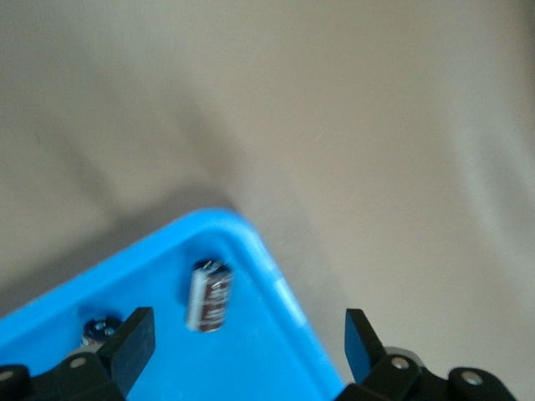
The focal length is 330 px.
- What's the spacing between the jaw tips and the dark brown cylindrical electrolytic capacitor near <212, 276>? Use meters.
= 0.073
